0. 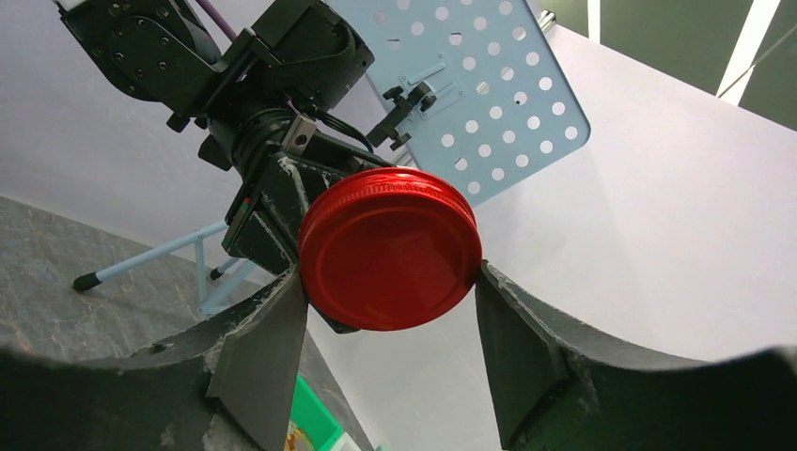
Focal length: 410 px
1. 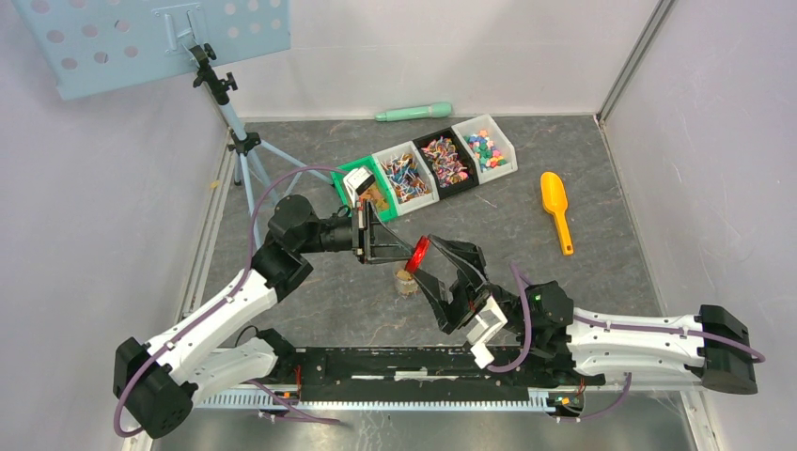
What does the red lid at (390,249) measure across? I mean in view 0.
It's about 6.2 cm across.
